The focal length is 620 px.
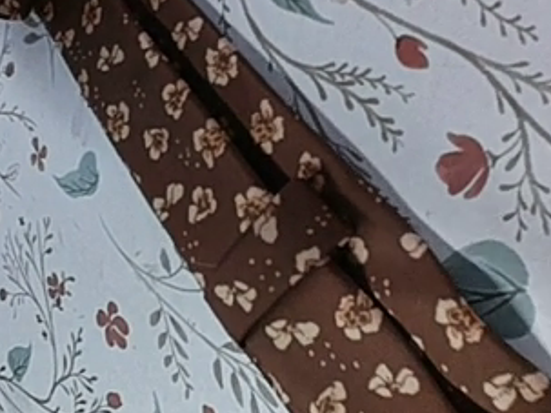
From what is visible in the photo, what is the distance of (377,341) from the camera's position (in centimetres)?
12.5

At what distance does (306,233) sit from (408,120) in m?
0.03

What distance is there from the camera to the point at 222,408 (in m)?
0.17

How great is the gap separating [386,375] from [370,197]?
0.121 feet

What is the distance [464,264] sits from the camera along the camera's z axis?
0.383ft

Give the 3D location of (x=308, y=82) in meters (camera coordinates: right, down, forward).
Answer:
(0.007, -0.027, 0.134)

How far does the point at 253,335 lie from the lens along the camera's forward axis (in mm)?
144

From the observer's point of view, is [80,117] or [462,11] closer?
[462,11]

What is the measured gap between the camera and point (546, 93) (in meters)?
0.10

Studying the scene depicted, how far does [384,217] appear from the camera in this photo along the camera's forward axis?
0.406 ft

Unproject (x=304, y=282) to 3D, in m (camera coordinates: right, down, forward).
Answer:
(0.006, 0.016, 0.134)

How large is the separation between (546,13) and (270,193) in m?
0.07

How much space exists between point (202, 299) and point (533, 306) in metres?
0.09

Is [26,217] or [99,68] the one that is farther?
[26,217]

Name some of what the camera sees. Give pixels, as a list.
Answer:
- tie (266, 219)

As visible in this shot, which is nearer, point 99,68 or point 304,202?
point 304,202

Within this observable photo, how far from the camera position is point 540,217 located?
0.11 m

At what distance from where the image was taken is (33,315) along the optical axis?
0.23m
